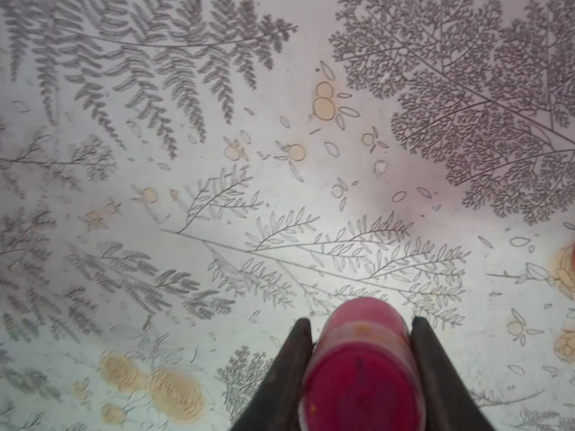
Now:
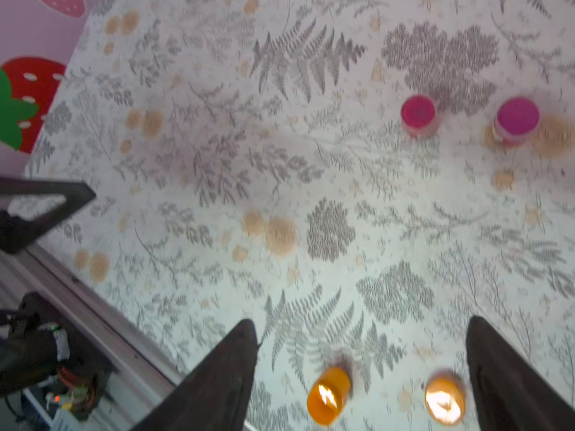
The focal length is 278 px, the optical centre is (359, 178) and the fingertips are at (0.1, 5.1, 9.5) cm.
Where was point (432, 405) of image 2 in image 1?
out of view
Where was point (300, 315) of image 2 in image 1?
out of view
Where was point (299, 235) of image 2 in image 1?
[210, 398]
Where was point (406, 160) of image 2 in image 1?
[397, 297]
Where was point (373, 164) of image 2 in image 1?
[332, 298]
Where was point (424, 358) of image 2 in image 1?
out of view
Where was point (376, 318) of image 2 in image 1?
out of view
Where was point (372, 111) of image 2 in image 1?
[322, 193]
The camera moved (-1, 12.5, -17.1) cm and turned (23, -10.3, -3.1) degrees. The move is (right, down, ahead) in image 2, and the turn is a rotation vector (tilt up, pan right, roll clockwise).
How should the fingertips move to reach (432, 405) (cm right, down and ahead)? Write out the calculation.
Same point in image 1: out of view, so can't triangulate
Depth by eye ≈ 24.1 cm
Right of the camera ≈ 6.4 cm
Down from the camera ≈ 18.4 cm
From the fingertips = (right, down, depth) - fingertips = (6.4, 18.4, 24.1) - (0.1, 5.1, 9.5) = (6.3, 13.3, 14.6) cm
Between the fingers? no
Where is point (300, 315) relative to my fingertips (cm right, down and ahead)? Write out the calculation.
Same point in image 1: out of view, so can't triangulate
Depth by eye ≈ 28.6 cm
Right of the camera ≈ -6.1 cm
Down from the camera ≈ 13.2 cm
From the fingertips = (right, down, depth) - fingertips = (-6.1, 13.2, 28.6) - (0.1, 5.1, 9.5) = (-6.2, 8.1, 19.1) cm
Between the fingers? no
